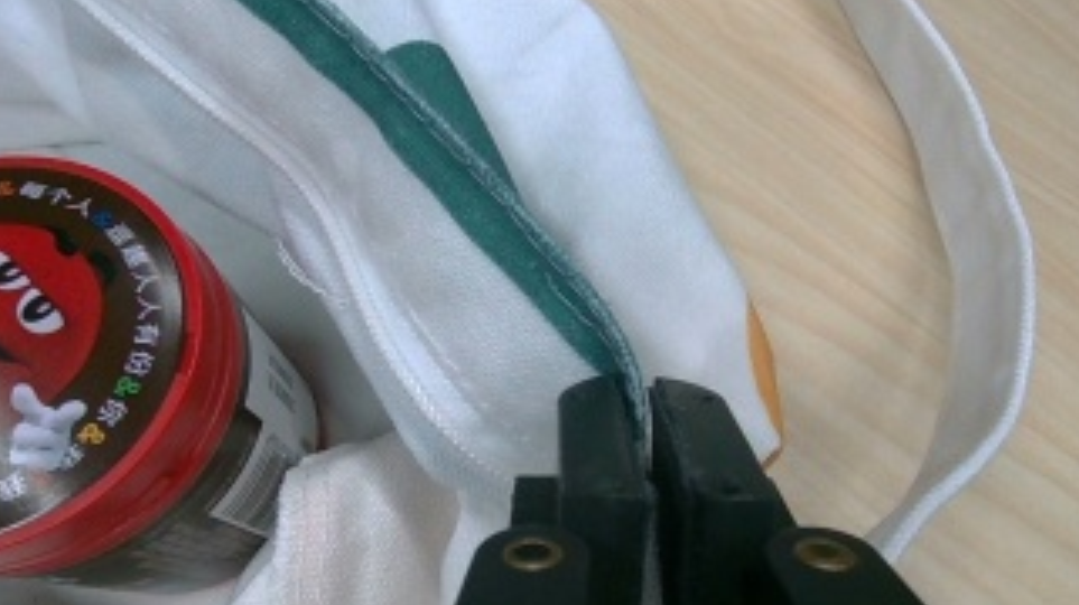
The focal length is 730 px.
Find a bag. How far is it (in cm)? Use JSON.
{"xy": [394, 149], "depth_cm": 9.6}
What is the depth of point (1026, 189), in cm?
22.1
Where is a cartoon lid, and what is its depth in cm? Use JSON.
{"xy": [18, 277], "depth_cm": 10.8}
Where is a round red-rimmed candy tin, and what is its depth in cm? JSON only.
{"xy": [89, 425], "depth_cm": 10.3}
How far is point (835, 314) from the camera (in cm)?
20.2
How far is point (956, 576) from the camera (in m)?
0.180
